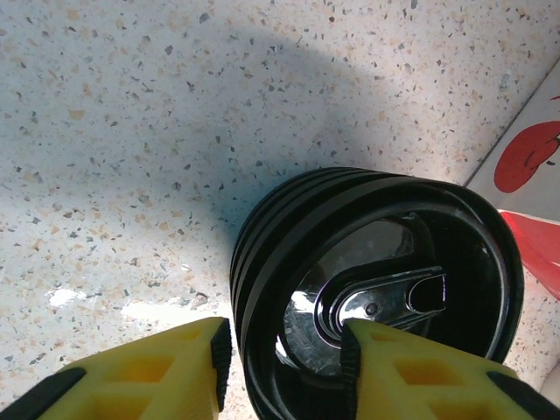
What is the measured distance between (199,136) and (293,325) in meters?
0.08

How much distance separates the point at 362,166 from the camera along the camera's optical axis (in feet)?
0.53

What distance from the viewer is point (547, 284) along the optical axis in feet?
0.62

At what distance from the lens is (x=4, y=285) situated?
0.13 m

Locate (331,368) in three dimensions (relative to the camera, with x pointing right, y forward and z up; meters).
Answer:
(0.017, 0.115, -0.054)

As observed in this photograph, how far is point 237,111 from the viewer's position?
0.14 metres

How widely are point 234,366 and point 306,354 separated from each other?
67 mm

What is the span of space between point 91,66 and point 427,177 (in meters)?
0.16

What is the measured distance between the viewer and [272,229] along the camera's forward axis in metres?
0.11

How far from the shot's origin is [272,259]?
0.10 meters

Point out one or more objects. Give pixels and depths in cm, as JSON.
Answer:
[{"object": "stacked black lids", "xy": [385, 263], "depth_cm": 11.4}]

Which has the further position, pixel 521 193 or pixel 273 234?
pixel 521 193

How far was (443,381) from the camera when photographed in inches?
2.57

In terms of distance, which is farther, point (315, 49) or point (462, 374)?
point (315, 49)

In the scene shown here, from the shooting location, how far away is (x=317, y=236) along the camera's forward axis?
9.2 centimetres

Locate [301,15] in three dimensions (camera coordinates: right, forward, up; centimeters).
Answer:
(0.9, 14.2, 8.2)

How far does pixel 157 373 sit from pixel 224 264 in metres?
0.08

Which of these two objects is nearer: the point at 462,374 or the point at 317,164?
the point at 462,374
